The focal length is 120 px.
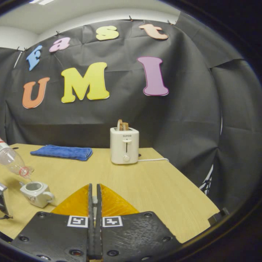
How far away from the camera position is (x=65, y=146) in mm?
829

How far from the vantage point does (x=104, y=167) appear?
49.6cm

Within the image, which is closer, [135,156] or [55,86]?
[135,156]

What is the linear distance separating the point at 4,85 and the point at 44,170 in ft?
4.620

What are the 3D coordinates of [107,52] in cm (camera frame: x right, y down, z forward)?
(-11.0, -69.2, 73.6)

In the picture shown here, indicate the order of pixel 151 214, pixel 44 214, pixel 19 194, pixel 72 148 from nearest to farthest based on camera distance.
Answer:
pixel 44 214, pixel 151 214, pixel 19 194, pixel 72 148

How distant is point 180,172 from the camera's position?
0.462 m

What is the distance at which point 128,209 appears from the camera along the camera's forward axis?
8.1cm

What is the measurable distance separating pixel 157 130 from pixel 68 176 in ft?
2.041

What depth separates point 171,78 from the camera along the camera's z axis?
72.0 centimetres

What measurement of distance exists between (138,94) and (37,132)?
0.903 m

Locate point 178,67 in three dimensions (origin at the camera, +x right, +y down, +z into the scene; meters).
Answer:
(0.383, -0.503, 0.704)

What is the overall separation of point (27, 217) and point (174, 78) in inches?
40.06

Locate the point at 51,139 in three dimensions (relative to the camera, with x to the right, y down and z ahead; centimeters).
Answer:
(-63.8, 7.2, 82.1)

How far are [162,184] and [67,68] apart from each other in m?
1.069

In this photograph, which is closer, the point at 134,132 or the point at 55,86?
the point at 134,132

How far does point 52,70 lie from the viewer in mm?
783

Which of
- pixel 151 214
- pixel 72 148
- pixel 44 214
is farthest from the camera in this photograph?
pixel 72 148

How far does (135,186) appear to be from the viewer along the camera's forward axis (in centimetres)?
35.3

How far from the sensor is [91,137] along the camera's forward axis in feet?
2.662

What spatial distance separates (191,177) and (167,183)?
1.911 feet

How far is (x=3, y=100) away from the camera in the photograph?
74.2 cm

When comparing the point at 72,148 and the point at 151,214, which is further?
the point at 72,148
